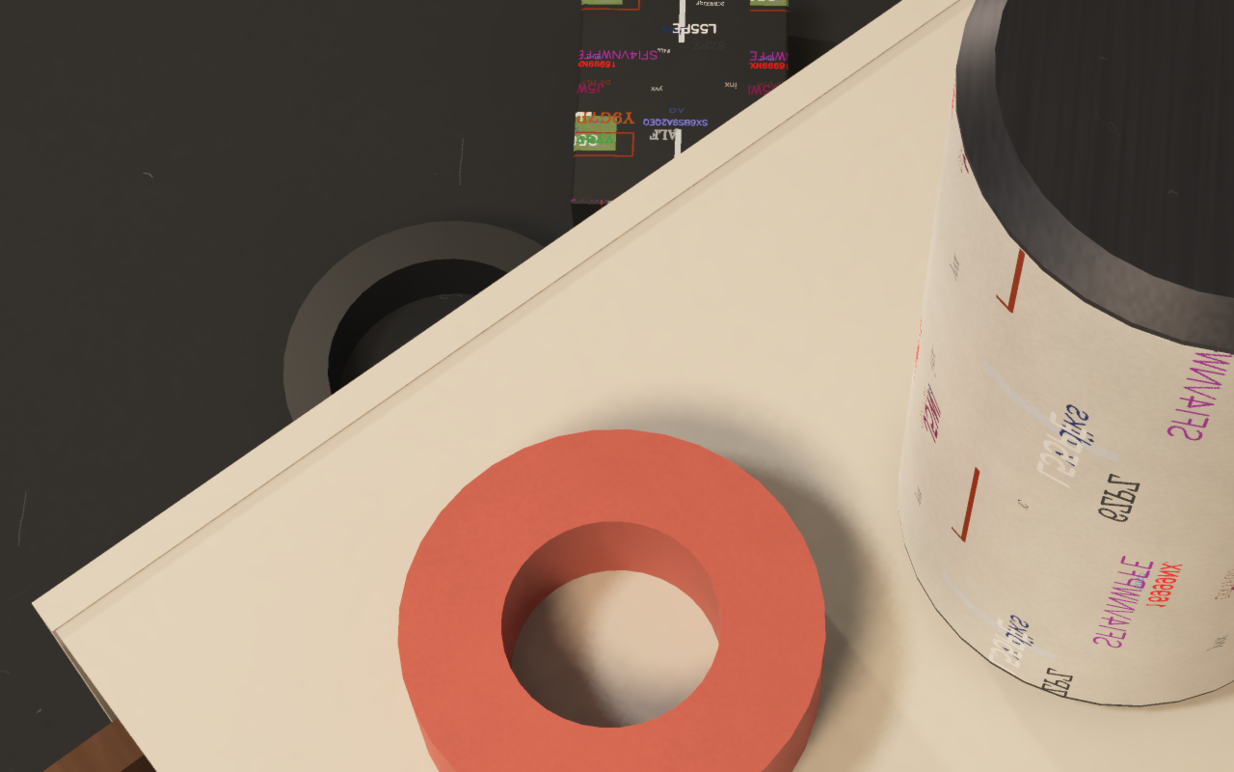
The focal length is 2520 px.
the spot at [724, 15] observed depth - 86.4 cm
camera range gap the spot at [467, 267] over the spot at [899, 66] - 40.8 cm
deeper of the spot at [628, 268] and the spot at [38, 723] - the spot at [38, 723]
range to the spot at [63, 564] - 81.5 cm
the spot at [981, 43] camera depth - 28.6 cm
